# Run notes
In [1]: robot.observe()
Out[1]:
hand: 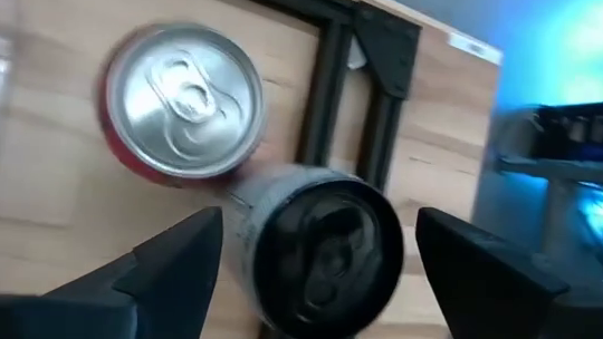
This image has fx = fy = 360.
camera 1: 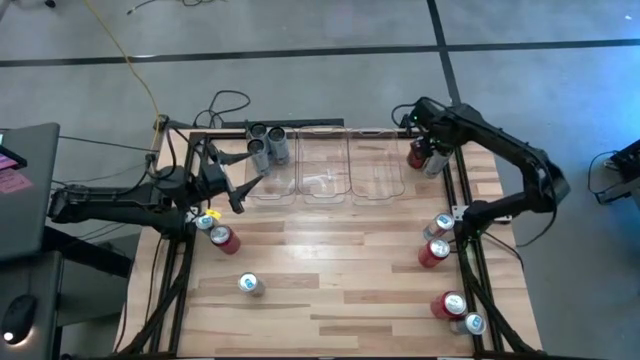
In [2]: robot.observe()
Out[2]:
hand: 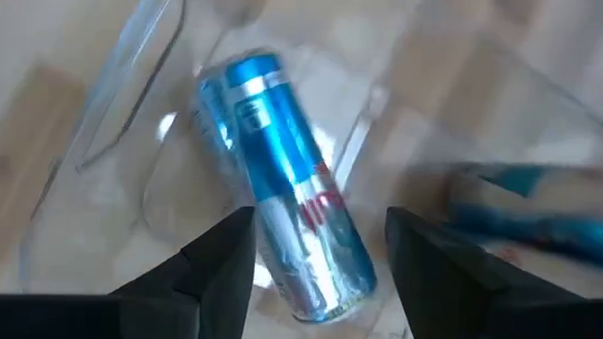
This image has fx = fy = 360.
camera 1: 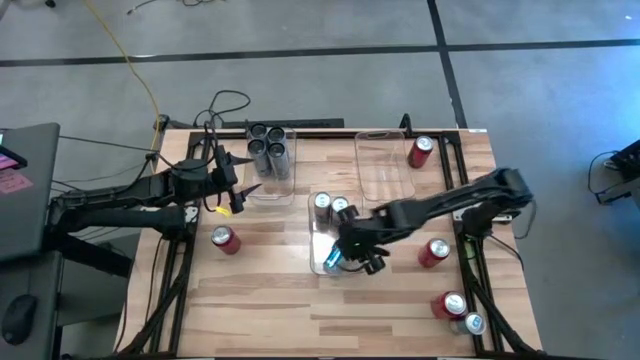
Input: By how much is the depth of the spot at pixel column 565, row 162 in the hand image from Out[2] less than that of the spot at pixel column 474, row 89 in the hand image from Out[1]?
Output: 5.6 centimeters
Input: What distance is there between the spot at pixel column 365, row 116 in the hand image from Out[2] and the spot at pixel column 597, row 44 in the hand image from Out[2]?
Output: about 21.1 centimeters
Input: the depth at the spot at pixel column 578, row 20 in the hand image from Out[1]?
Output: about 163.5 centimeters
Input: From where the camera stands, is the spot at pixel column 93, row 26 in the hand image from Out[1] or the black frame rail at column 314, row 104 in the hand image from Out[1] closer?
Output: the spot at pixel column 93, row 26 in the hand image from Out[1]
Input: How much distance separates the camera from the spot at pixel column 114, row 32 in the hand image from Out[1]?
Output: about 22.0 centimeters
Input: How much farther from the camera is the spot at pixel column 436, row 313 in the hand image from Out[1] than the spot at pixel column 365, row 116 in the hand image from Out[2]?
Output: 10.2 centimeters
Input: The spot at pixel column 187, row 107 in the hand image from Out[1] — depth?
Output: about 12.6 centimeters
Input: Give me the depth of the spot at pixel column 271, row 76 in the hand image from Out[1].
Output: about 26.5 centimeters
